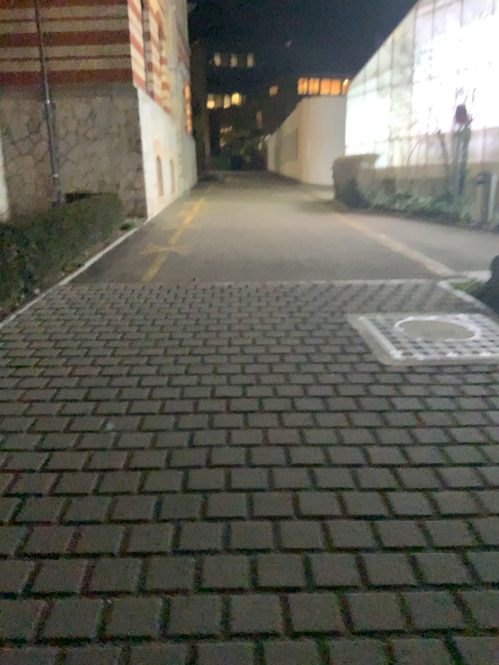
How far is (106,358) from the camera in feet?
13.4

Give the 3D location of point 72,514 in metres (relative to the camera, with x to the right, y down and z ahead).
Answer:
(-0.74, 0.79, 2.33)

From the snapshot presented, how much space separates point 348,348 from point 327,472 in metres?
1.81

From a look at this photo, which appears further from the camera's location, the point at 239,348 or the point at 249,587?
the point at 239,348

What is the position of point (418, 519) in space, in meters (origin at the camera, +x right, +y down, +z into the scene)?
(0.70, 0.81, 2.31)

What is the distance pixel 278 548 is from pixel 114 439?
3.89 ft

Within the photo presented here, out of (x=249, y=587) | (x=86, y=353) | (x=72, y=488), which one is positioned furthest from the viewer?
(x=86, y=353)

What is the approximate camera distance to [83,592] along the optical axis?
1.92 m

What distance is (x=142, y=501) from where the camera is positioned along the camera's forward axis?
242cm

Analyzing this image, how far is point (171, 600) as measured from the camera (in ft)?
6.18

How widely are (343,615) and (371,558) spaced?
31 centimetres

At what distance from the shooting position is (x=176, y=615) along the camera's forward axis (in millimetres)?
1823

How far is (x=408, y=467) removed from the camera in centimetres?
270

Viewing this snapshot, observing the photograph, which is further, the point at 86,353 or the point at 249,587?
the point at 86,353

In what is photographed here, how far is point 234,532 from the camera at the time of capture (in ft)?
7.32

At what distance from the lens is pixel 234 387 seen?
11.9ft

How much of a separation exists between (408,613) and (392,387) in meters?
1.92

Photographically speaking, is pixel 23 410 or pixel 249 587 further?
pixel 23 410

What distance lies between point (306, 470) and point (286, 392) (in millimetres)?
915

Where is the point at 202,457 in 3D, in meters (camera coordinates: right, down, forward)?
(-0.23, 0.66, 2.79)

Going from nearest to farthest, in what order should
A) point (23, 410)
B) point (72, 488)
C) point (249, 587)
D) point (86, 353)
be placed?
point (249, 587), point (72, 488), point (23, 410), point (86, 353)

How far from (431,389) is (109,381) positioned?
2104 mm

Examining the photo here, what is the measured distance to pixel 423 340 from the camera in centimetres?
452
